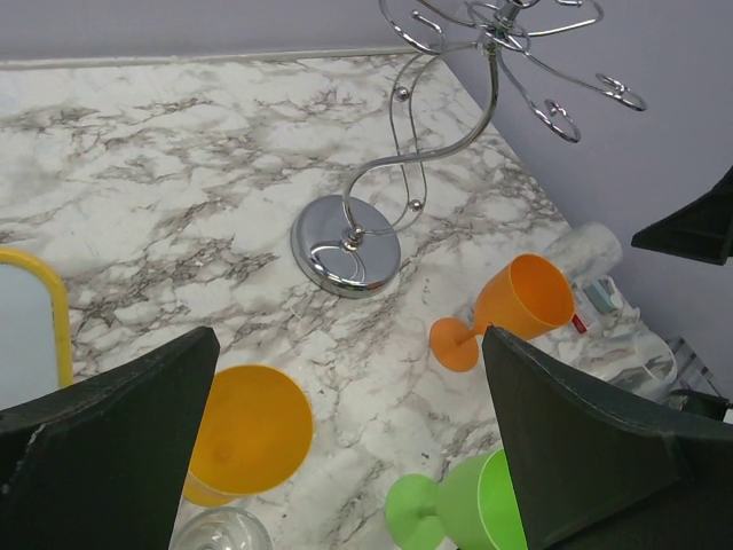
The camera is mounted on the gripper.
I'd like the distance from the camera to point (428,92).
84.7 centimetres
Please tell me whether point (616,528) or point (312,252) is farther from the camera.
point (312,252)
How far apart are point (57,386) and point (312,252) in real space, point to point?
33.5 centimetres
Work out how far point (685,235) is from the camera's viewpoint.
40.5 centimetres
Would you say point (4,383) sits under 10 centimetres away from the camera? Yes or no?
no
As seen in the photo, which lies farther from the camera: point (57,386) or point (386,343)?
point (386,343)
